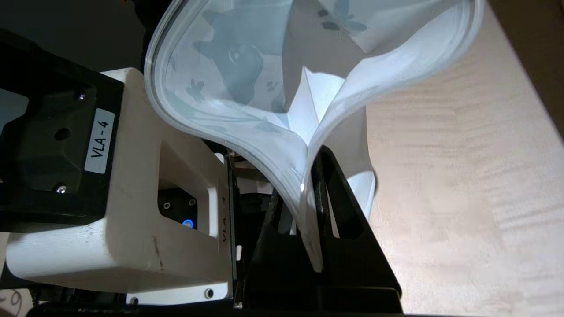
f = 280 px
From where the camera sits, does pixel x=70, y=107 lie nearer than pixel x=484, y=138? (Y/N)
Y
Which of the two, pixel x=166, y=222 or pixel x=50, y=279, is further from the camera?
pixel x=166, y=222
Camera-to-pixel x=420, y=111 range? Give it in centimeters.
28.8 centimeters
At what distance from the camera does pixel x=132, y=76 appear? Give it in centimeters.
19.9 centimeters
From this vantage point, how far off is pixel x=502, y=148? Give it in centimeters.
26.1 centimeters
